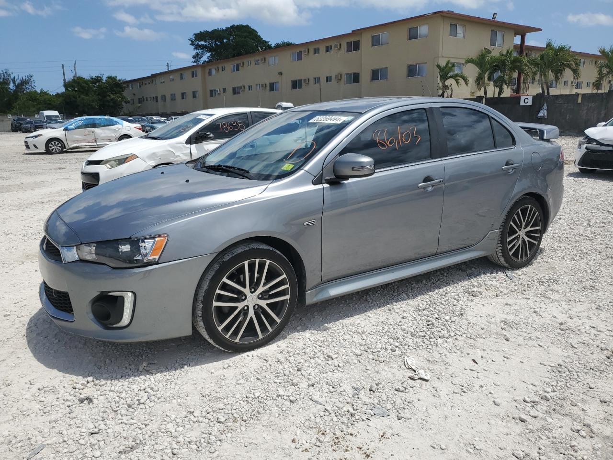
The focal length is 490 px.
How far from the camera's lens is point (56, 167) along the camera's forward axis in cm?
1514

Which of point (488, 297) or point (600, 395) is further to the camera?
point (488, 297)

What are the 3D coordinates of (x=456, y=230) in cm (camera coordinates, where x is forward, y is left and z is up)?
(429, -133, -1)

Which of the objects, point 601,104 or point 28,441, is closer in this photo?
point 28,441

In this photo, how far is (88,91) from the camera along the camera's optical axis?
66.2 metres

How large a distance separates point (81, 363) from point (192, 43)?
264 ft

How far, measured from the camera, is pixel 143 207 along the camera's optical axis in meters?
3.20

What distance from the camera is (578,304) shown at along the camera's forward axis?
4133 mm

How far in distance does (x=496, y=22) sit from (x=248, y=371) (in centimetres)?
3687

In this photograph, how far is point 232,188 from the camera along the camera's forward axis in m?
3.39

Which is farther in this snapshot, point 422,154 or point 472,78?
point 472,78

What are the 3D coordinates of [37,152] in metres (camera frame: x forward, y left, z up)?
(21.75, 12.06, 3.49)

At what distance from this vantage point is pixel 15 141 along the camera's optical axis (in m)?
32.0

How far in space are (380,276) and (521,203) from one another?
1820 mm

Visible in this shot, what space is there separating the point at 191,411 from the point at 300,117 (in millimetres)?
2579

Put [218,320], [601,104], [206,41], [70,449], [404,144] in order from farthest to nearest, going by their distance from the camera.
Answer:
[206,41], [601,104], [404,144], [218,320], [70,449]

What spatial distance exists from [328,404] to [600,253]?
4.15m

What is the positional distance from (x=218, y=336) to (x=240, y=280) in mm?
393

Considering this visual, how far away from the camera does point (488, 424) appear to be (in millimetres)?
2637

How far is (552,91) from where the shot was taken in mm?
44750

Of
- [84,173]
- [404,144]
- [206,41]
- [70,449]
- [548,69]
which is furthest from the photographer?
[206,41]

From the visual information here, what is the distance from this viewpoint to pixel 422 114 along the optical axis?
13.6ft

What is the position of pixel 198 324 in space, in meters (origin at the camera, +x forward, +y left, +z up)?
(3.14, 0.70, -0.61)
